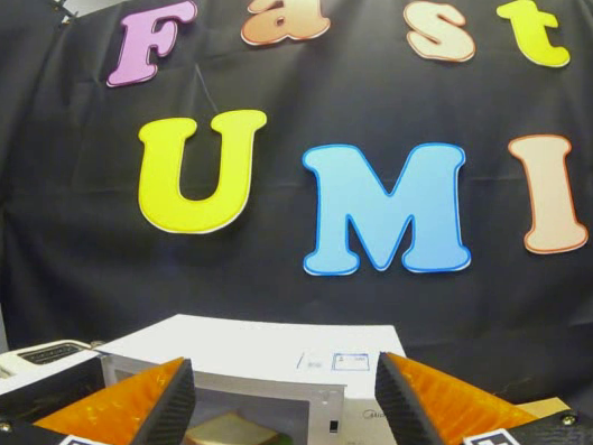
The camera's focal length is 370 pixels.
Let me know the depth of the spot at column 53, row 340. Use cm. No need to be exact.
80
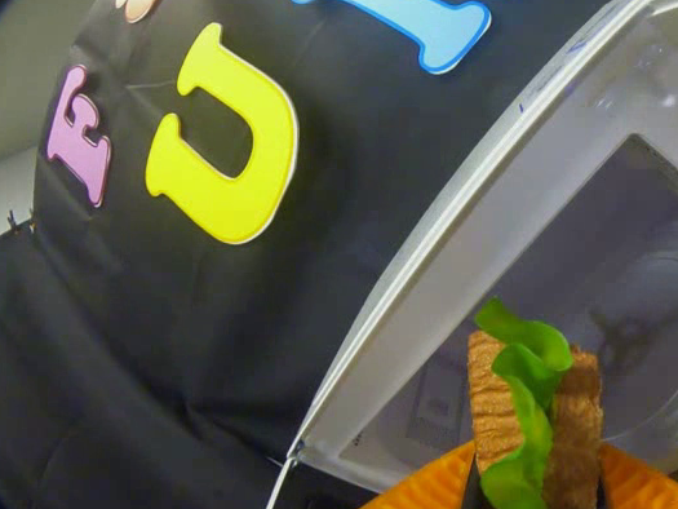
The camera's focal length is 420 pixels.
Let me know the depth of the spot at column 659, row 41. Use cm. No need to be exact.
9
